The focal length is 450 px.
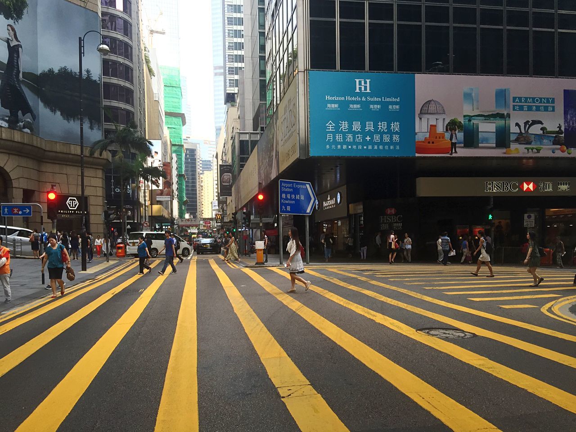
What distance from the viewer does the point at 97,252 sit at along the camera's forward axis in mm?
34969

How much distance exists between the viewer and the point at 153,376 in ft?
18.1

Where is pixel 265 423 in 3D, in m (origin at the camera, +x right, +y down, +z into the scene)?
(-0.20, 1.87, 4.09)

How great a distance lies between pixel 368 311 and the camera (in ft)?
31.4

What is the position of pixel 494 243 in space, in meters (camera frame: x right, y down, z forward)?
(14.65, 1.93, 32.22)

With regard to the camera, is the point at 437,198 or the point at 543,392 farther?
the point at 437,198

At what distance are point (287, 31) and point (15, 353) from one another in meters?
27.0

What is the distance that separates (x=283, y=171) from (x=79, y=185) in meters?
21.3

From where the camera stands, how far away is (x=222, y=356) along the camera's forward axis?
6.36 metres

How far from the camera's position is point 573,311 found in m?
9.84

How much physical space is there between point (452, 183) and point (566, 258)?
9.58 meters

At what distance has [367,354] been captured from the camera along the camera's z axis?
250 inches

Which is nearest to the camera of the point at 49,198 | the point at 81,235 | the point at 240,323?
the point at 240,323

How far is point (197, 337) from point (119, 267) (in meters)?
19.0

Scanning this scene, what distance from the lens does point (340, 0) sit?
2575 cm

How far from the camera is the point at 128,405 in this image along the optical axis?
180 inches

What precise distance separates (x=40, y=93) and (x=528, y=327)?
40248mm

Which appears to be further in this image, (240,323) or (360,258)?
(360,258)

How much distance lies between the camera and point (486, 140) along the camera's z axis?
2638 centimetres

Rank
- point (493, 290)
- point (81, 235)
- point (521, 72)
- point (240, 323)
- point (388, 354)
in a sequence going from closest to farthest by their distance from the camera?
point (388, 354) < point (240, 323) < point (493, 290) < point (81, 235) < point (521, 72)

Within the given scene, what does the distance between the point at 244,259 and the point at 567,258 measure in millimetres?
21014

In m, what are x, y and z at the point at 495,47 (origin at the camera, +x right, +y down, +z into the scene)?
(12.39, -10.07, 27.17)

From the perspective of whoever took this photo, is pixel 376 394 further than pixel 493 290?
No
